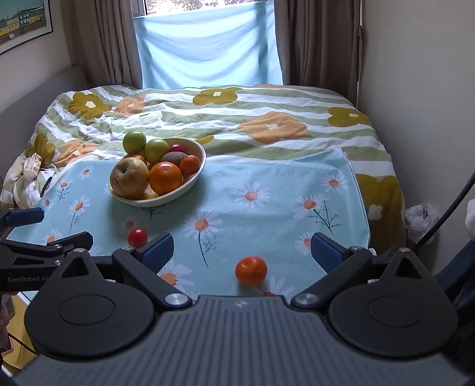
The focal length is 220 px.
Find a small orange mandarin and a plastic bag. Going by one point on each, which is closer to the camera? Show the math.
Small orange mandarin: at (251, 270), depth ≈ 24.7 cm
Plastic bag: at (422, 216), depth ≈ 59.1 cm
Comparison: 24.7 < 59.1
Answer: small orange mandarin
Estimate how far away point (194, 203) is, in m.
0.376
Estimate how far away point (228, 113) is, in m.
1.045
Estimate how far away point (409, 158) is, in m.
0.750
